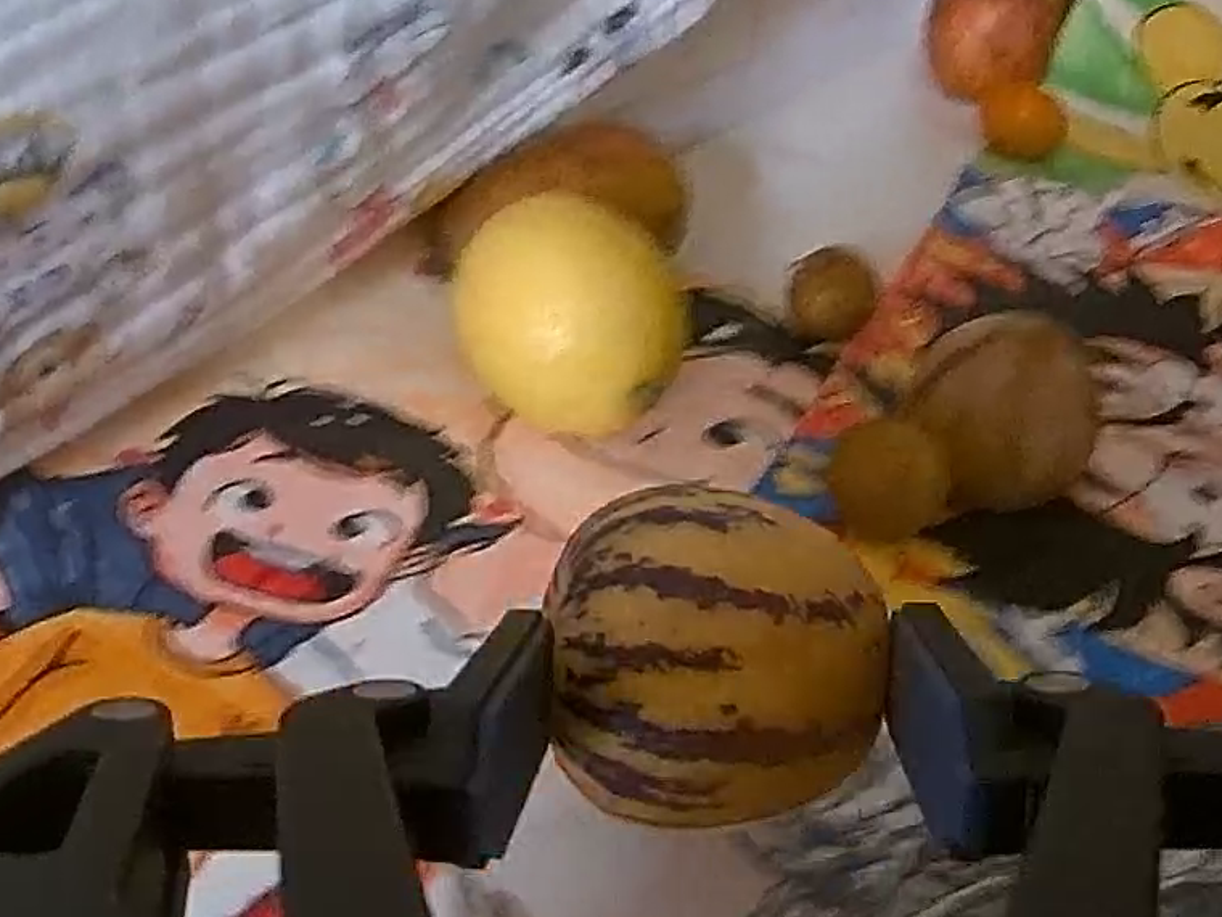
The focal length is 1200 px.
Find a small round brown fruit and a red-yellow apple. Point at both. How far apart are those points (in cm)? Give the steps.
Small round brown fruit: at (891, 473), depth ≈ 26.1 cm
Red-yellow apple: at (988, 15), depth ≈ 51.3 cm
Difference across the image ≈ 19.5 cm
Depth difference = 51.3 − 26.1 = 25.2 cm
Straight-line distance = √(difference across the image² + depth difference²) = √(19.5² + 25.2²) = 31.9 cm
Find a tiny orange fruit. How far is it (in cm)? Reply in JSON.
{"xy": [1025, 119], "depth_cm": 47.4}
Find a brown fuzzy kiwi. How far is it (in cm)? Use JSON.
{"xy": [1008, 409], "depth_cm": 26.7}
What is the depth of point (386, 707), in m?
0.103
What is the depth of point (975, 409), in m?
0.269
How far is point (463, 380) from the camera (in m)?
0.309
